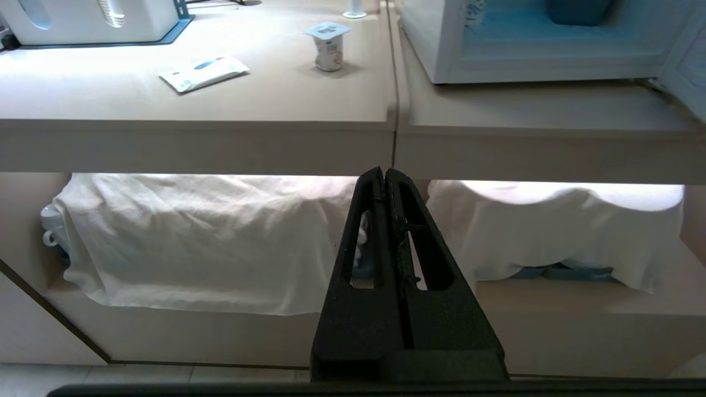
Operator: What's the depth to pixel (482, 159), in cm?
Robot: 52.3cm or so.
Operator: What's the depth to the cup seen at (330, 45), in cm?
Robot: 58.3cm or so.
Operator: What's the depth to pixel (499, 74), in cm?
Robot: 54.1cm or so.
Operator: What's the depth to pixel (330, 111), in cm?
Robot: 51.4cm or so.
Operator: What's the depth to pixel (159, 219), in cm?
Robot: 82.8cm or so.
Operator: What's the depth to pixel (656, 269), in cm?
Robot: 81.4cm or so.
